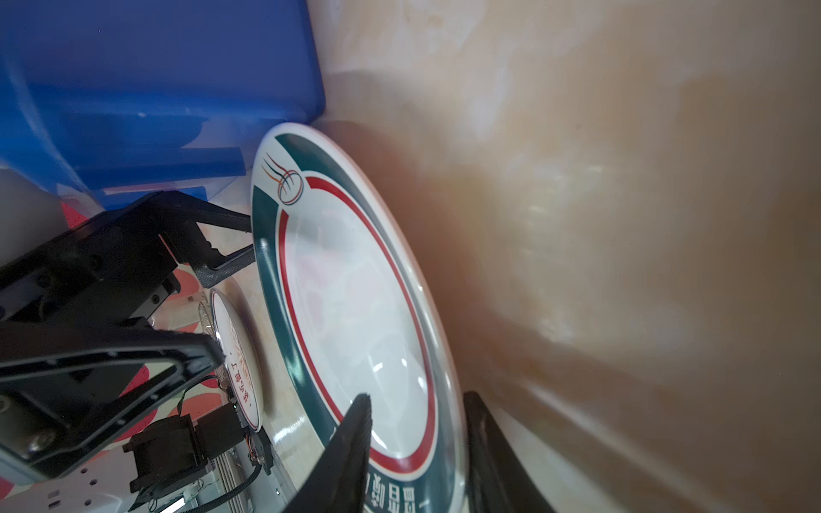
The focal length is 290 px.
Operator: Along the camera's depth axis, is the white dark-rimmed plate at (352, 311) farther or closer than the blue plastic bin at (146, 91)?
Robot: Farther
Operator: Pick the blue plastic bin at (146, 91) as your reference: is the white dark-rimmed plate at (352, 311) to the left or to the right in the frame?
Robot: Right
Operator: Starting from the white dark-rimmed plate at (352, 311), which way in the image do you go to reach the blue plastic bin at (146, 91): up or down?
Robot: Up
